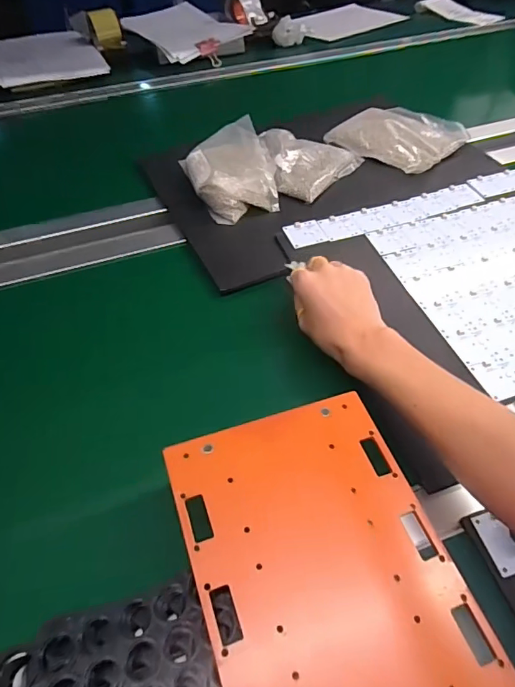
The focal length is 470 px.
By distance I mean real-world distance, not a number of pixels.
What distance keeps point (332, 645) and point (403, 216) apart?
50.5 cm

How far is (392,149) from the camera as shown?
0.714 meters

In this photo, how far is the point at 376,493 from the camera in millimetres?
337

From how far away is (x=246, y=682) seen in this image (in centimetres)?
26.9

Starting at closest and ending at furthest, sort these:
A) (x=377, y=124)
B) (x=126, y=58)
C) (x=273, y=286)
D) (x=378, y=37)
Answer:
1. (x=273, y=286)
2. (x=377, y=124)
3. (x=126, y=58)
4. (x=378, y=37)

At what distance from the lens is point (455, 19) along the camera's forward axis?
3.891 feet

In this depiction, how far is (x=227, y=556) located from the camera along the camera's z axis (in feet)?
1.015

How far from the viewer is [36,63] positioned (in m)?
1.015

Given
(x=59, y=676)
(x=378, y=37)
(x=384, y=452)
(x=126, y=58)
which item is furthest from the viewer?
(x=378, y=37)

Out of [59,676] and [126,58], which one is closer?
[59,676]

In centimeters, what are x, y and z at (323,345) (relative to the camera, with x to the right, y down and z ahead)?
(6.4, 0.1, 45.1)

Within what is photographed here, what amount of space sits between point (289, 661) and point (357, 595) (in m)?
0.055

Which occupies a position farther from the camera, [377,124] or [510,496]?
[377,124]

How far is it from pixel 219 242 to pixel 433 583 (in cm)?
46.4

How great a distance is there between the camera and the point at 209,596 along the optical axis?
29.5 centimetres

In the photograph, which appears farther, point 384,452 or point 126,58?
point 126,58

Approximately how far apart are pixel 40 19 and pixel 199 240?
6.602ft

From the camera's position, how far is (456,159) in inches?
27.64

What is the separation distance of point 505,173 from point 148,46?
815 millimetres

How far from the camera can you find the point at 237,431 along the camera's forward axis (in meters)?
0.365

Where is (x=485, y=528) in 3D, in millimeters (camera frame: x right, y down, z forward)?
(176, 142, 366)

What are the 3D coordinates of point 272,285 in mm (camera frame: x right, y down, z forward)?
(19, -75, 605)

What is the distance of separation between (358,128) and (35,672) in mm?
770
